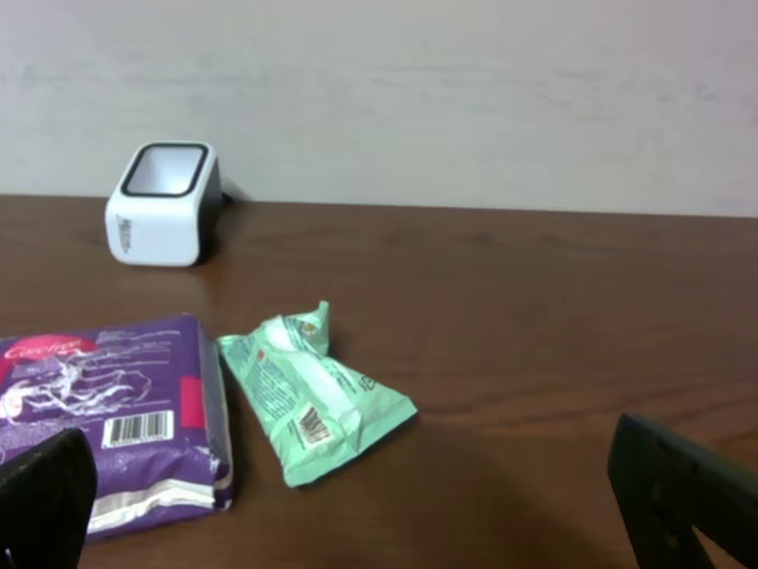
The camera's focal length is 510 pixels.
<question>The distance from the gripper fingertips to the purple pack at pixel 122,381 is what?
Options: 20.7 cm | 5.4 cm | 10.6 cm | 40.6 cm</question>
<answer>20.7 cm</answer>
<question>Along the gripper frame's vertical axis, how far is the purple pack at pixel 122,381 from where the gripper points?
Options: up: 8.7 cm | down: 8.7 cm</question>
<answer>down: 8.7 cm</answer>
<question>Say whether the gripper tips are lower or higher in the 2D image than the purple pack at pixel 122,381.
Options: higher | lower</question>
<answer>lower</answer>
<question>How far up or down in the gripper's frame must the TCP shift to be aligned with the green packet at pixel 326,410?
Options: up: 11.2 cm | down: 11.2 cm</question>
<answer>down: 11.2 cm</answer>
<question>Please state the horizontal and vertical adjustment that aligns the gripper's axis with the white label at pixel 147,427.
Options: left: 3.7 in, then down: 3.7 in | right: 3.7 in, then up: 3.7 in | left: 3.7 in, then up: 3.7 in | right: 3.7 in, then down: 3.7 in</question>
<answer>left: 3.7 in, then down: 3.7 in</answer>
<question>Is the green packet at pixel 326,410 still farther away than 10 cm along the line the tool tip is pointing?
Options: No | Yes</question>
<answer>Yes</answer>
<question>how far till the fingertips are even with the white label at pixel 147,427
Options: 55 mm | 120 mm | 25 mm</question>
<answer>120 mm</answer>
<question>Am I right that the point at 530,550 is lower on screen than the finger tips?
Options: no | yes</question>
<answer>yes</answer>
